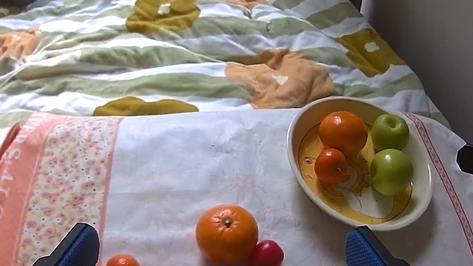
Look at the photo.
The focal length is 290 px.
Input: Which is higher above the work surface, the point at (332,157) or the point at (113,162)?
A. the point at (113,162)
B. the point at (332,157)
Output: B
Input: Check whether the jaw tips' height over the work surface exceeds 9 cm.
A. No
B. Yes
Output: B
